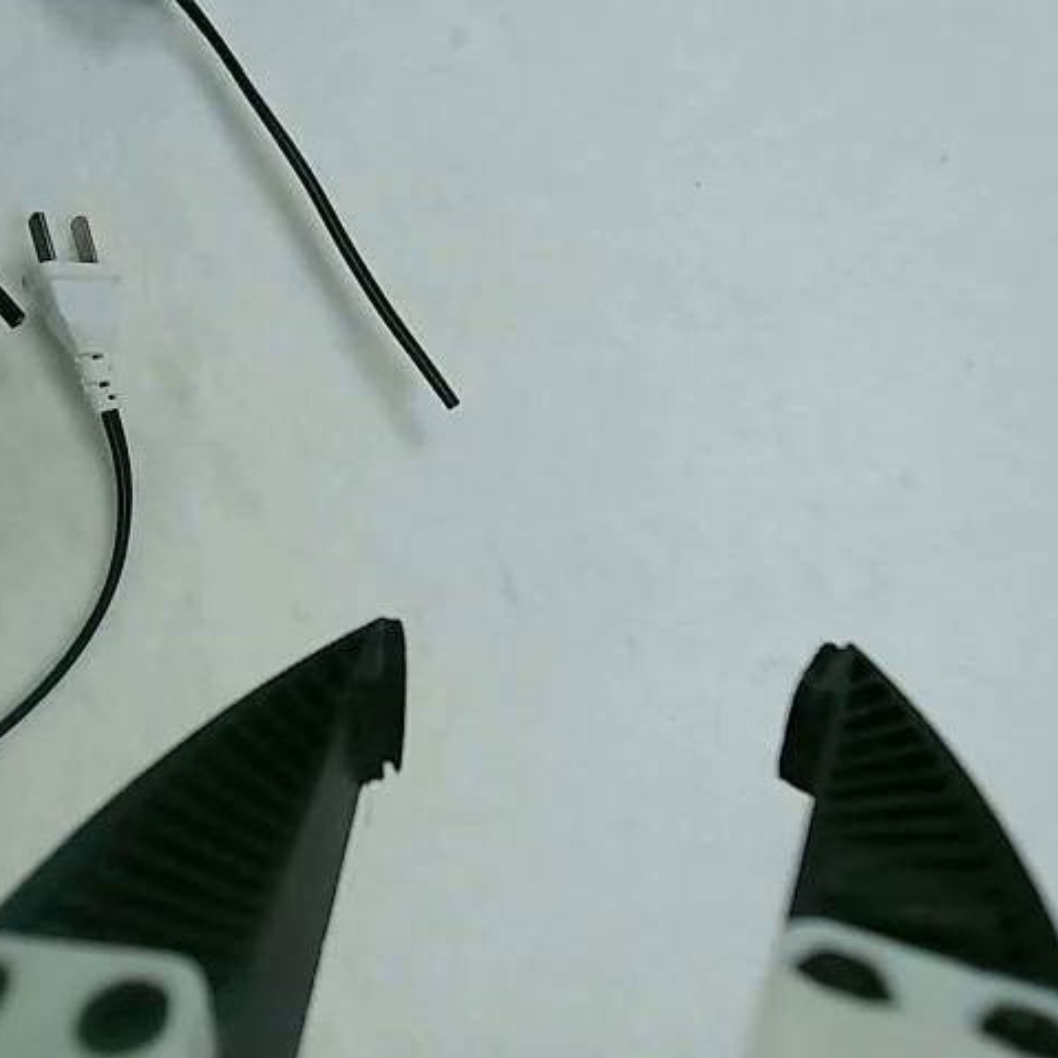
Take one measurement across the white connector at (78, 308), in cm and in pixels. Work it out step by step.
Physical size ~ 2.1 cm
Edges: (49, 325), (118, 287)
Size in the image = sqrt((118 - 49)**2 + (325 - 287)**2) = 79 px
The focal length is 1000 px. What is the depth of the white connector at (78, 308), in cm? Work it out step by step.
Depth = focal length * physical size / size in the image = 1000 * 2.1 / 79 = 26.6 cm
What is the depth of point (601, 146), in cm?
30.0
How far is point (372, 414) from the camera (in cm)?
29.1
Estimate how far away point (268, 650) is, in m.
0.288
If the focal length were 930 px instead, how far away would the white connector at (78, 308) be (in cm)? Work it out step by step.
Depth = focal length * physical size / size in the image = 930 * 2.1 / 79 = 24.7 cm
